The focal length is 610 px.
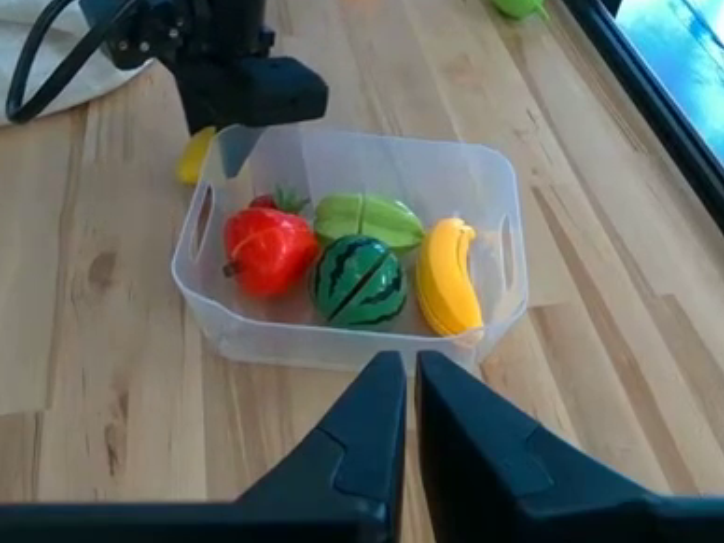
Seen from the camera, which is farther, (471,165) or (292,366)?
(471,165)

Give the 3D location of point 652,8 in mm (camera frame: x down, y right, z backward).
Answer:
(-1232, 1357, -2830)

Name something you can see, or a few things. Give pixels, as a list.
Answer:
- strawberry [264,202]

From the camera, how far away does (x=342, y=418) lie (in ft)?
0.255

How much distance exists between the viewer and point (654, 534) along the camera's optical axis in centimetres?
3.6

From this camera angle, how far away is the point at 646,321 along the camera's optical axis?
0.431m

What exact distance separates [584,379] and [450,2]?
475 millimetres

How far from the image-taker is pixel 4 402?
1.177 ft

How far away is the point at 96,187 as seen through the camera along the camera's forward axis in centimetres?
47.1

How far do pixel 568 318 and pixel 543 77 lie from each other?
0.965ft

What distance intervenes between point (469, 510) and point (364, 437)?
15 mm

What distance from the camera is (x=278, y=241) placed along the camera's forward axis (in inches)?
15.09

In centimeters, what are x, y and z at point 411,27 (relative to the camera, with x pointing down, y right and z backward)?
(-26.1, 5.3, -64.9)

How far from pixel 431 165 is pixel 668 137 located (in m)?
0.263

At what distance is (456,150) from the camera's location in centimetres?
42.7

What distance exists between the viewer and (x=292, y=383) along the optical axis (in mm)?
381

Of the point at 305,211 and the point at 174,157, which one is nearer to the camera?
the point at 305,211

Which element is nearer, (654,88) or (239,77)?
(239,77)
